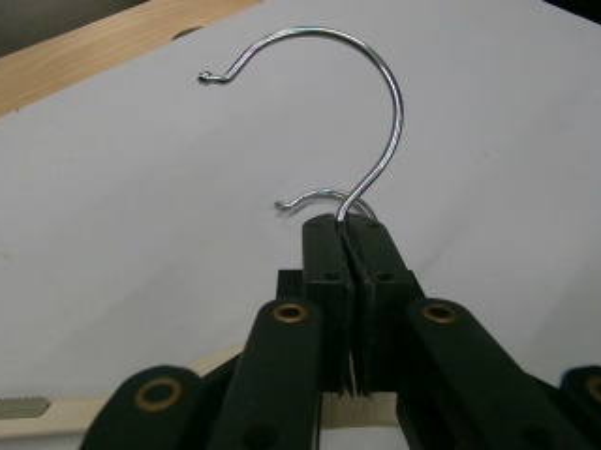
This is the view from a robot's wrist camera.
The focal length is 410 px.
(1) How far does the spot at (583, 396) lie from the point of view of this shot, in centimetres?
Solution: It's about 5.8 cm away.
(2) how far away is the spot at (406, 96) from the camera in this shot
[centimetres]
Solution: Estimated at 27.3 cm.
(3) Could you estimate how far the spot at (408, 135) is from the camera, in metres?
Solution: Estimated at 0.251 m.
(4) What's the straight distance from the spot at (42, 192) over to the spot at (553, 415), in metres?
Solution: ~0.237 m
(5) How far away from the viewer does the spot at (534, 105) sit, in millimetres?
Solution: About 275 mm.
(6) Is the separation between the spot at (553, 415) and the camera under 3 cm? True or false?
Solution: false
